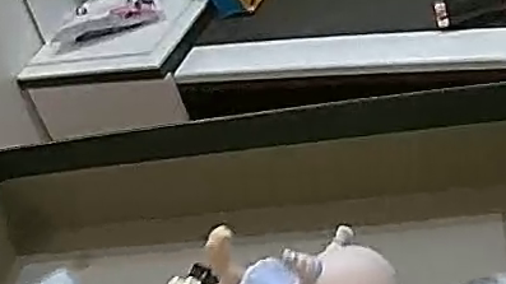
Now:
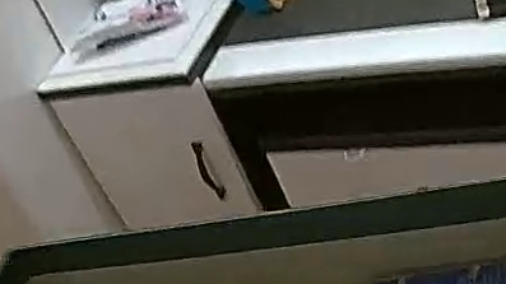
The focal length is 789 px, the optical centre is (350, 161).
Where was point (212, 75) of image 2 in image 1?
[183, 71]
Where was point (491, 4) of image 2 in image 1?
[450, 15]
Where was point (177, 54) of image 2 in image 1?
[152, 49]
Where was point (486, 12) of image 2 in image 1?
[445, 22]
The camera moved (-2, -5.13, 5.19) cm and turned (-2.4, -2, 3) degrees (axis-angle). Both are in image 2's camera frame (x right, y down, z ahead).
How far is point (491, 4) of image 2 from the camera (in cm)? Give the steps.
In image 1: (450, 15)
Lens distortion: small
With the camera's turn undone = (450, 15) rotated by (2.4, 2, -3) degrees = (470, -26)
Shift in y = -26 - 4 = -30 px
Pixels from centre = -26 - 161 = -187 px
Depth = (focal length * move down - pixels from centre * move ahead) / shift = (789 * (-5.13) - (-187) * 5.19) / (-30) = (-4047.57 - (-970.53)) / (-30) = -3077.04 / (-30) = 102.6 cm
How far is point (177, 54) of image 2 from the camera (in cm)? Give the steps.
In image 1: (152, 49)
Lens distortion: too large to triangulate
Depth ~ 113.2 cm
